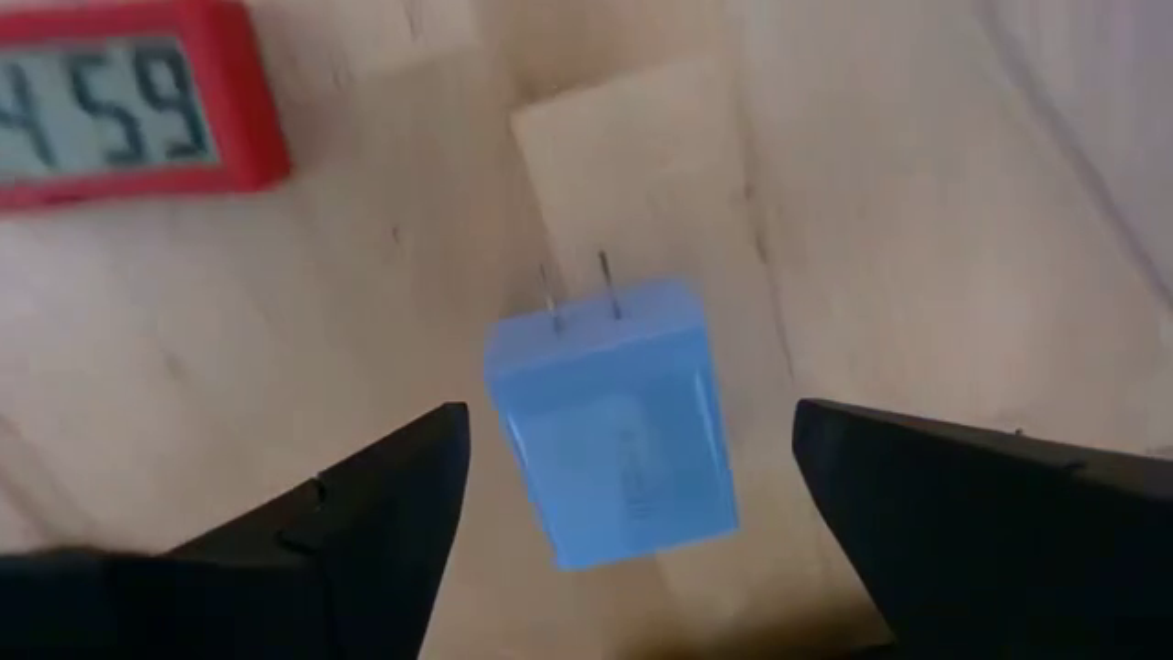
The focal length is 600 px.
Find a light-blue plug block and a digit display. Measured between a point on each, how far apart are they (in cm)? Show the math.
Light-blue plug block: at (614, 426), depth ≈ 11.1 cm
Digit display: at (112, 101), depth ≈ 10.5 cm
Difference in the image plane ≈ 10.7 cm
Depth difference = 11.1 - 10.5 = 0.6 cm
Straight-line distance = √(difference in the image plane² + depth difference²) = √(10.7² + 0.6²) = 10.7 cm
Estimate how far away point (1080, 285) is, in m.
0.145
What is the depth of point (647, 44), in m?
0.118
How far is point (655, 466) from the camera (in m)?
0.115
